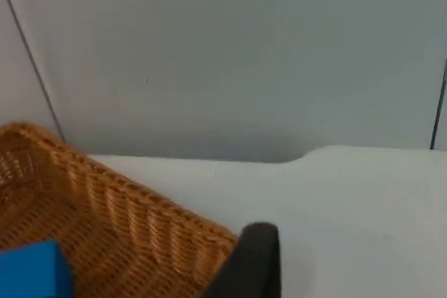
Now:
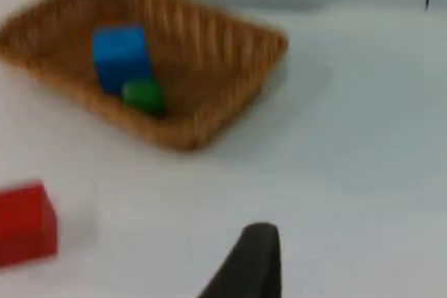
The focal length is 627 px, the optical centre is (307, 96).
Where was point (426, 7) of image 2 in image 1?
[432, 146]
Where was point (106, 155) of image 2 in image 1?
out of view
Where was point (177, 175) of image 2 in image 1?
out of view
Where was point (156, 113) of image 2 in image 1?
out of view
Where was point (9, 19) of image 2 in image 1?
out of view
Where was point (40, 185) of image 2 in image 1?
out of view
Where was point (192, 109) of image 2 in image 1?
out of view
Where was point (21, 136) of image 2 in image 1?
out of view
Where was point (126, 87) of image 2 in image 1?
out of view
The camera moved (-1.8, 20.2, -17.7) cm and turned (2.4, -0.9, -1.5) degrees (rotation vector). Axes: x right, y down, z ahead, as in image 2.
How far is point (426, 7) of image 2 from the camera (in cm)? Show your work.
In image 1: (432, 146)
Lens distortion: small
With the camera's turn undone = (432, 146) rotated by (-2.4, 0.9, 1.5) degrees = (441, 176)
Shift in y = 176 - 7 = 169 px
Pixels from centre = 176 - 96 = 80 px
Depth = (focal length × move down - pixels from centre × move ahead) / shift = (627 × 20.2 - 80 × (-17.7)) / 169 = (12665.4 - (-1416)) / 169 = 14081.4 / 169 = 83.3 cm
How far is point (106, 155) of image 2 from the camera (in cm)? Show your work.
In image 1: out of view, so can't triangulate
Depth ≈ 60.9 cm
